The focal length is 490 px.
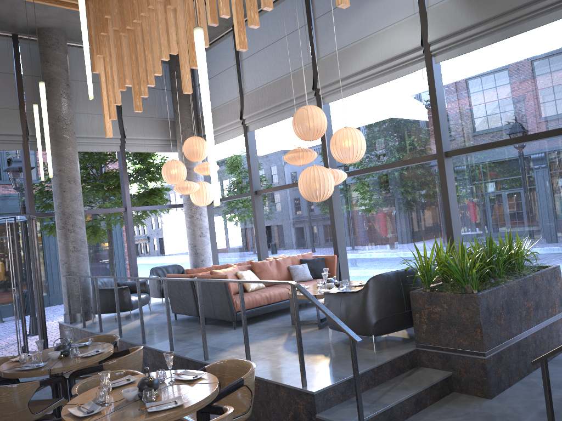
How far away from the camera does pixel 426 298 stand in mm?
4577

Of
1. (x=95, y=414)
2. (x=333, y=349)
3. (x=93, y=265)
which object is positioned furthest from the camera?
(x=93, y=265)

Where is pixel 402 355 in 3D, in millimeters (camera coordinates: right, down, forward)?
(1138, 1358, 4554)

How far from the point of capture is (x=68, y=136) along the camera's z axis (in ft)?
29.1

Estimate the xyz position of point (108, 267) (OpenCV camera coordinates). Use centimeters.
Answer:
(-645, 212, 1820)

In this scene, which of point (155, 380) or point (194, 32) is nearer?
point (194, 32)

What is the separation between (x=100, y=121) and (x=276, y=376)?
7.35 meters

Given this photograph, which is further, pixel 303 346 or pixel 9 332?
pixel 9 332

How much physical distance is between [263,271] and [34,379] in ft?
12.2

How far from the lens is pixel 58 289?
55.7ft

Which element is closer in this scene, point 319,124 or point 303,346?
point 303,346

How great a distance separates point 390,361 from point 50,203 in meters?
9.06

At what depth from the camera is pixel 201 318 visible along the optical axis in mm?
5096

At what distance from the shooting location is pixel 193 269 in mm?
7429

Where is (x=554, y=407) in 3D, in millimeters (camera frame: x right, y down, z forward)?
(2174, 1566, 3875)

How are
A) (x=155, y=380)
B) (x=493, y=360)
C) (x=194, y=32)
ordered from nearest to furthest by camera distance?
(x=194, y=32) < (x=155, y=380) < (x=493, y=360)

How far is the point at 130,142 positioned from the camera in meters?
10.1

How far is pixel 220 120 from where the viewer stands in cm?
1016

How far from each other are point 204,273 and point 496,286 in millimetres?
4084

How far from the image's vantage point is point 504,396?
13.8 feet

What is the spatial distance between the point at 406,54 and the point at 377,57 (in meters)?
0.46

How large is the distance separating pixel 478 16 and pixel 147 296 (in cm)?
686

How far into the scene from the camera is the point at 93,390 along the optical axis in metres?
3.77
